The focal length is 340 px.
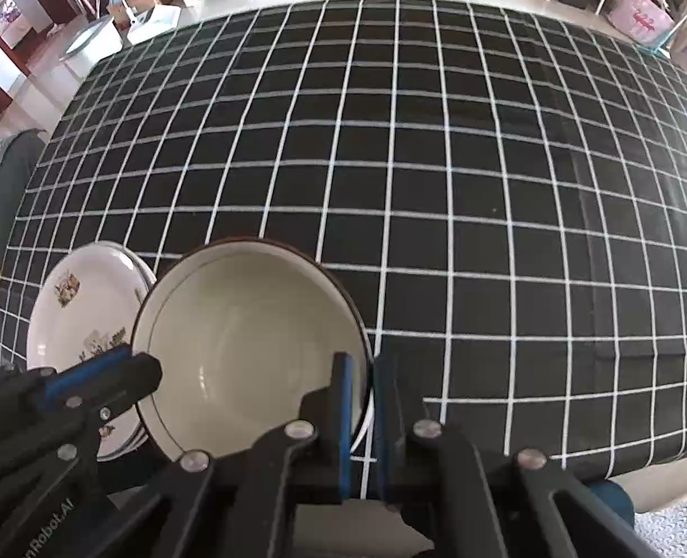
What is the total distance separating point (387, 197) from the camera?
10.48 inches

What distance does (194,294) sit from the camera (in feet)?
0.453

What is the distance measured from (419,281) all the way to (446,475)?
191 millimetres

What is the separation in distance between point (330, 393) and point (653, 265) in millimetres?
322

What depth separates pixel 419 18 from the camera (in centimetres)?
33.5

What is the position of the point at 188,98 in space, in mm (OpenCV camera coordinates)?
(-185, -210, 332)

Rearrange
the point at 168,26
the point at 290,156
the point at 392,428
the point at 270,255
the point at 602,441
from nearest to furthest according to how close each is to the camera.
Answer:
1. the point at 392,428
2. the point at 270,255
3. the point at 602,441
4. the point at 290,156
5. the point at 168,26

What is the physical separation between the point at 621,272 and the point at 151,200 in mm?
444

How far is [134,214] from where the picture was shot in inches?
11.52

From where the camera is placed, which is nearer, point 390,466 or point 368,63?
point 390,466

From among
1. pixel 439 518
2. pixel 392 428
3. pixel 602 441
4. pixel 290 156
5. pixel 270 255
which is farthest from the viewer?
pixel 290 156

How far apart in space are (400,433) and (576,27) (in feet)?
1.933

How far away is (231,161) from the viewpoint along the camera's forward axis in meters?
0.294

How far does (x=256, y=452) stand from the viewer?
2.74 inches

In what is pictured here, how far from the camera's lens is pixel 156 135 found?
321mm

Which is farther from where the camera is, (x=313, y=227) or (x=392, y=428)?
(x=313, y=227)

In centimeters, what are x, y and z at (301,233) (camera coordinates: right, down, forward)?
(-3.3, -3.5, 26.5)

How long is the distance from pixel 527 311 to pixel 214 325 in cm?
21.2

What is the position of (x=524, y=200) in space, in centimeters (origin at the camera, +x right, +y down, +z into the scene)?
(15.2, -6.6, 25.3)

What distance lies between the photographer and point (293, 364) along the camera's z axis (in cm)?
14.1

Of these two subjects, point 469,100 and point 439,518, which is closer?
point 439,518

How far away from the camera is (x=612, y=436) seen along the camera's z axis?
0.189m

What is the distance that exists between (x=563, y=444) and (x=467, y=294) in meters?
0.142
